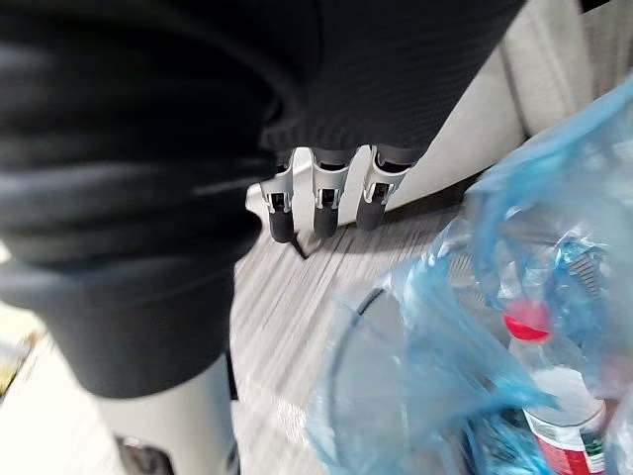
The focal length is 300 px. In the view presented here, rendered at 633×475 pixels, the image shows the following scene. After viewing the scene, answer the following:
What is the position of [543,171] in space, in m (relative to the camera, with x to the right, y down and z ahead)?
(0.088, -0.029, 0.111)

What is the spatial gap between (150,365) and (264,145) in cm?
5.1

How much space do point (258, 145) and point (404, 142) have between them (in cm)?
4.7

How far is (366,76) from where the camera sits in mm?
56

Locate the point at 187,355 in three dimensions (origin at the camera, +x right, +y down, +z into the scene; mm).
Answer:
(-24, 21, 59)

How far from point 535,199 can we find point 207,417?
0.133 meters

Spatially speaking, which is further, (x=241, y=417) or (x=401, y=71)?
(x=241, y=417)

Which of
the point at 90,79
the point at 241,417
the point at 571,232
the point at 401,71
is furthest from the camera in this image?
the point at 241,417

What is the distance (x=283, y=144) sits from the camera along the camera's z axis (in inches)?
3.01

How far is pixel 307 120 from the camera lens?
0.219 feet

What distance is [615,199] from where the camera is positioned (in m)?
0.102

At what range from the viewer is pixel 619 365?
0.355 ft

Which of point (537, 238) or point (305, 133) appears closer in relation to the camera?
point (305, 133)

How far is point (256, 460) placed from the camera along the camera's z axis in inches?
21.33

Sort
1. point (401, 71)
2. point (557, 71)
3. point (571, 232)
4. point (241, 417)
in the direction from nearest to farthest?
point (401, 71)
point (571, 232)
point (557, 71)
point (241, 417)

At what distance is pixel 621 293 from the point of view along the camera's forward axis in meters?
0.105

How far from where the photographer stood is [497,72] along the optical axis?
12.78 inches

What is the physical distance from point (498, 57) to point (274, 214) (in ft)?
1.072

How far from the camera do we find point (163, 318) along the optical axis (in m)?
0.054

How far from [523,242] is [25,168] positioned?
151 millimetres

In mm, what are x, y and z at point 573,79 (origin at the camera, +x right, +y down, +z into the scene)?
(284, -181, 314)

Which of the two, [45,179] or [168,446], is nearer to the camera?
[45,179]

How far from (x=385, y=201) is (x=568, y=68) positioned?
323mm
